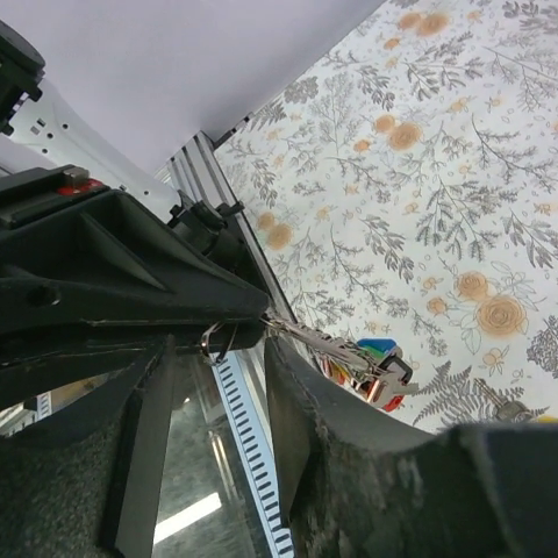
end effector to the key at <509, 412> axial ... 9 cm
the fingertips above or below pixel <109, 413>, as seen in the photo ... above
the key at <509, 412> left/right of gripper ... right
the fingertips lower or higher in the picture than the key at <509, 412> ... higher
